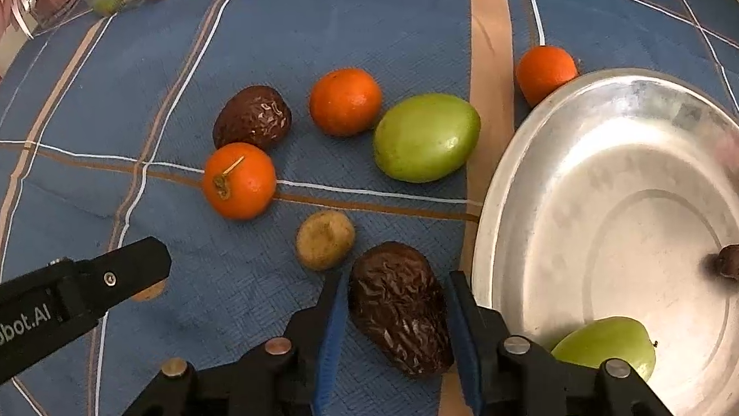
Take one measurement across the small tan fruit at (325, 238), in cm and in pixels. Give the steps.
Actual size ≈ 2.6 cm
Edges: (295, 249), (355, 229)
Size in pixels = sqrt((355 - 295)^2 + (249 - 229)^2) = 63 px
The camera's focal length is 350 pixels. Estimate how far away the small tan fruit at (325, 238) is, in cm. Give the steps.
Depth = focal length * actual size / size in pixels = 350 * 2.6 / 63 = 14.4 cm
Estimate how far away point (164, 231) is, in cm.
16.2
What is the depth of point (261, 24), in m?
0.216
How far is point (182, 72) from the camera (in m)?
0.208
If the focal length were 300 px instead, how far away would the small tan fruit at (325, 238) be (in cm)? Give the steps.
Depth = focal length * actual size / size in pixels = 300 * 2.6 / 63 = 12.4 cm
